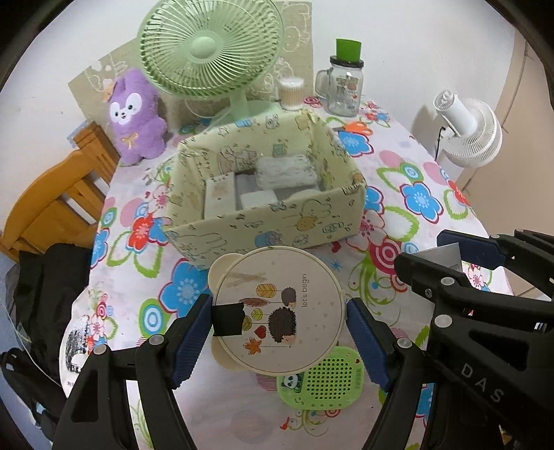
[request] Is pixel column 143, row 322 further away from the camera than pixel column 357, row 389?
[reply] yes
[request] Guess how far the round lid seen at column 280, row 308 is from the lens.
[reply] 4.3 inches from the camera.
[request] which one closer to camera, pixel column 285, row 296 or pixel column 99, row 273?
[reply] Pixel column 285, row 296 is closer to the camera.
[request] Does the camera see pixel column 286, row 325 from a shorter distance than pixel column 154, row 303?
[reply] yes
[request] I'm wondering how far the round lid seen at column 280, row 308 is from pixel column 143, row 322.
[reply] 9.0 inches
[request] What's the range from the camera to pixel column 346, row 230?
[reply] Depth: 9.1 inches.
